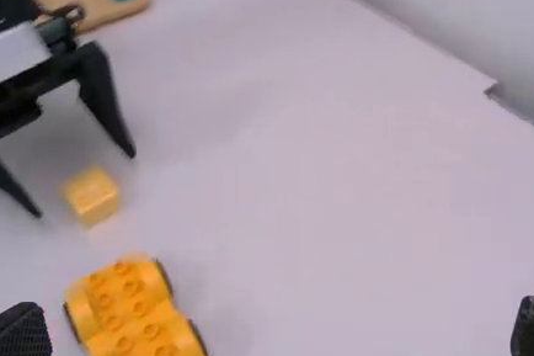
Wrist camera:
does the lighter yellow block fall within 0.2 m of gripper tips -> no
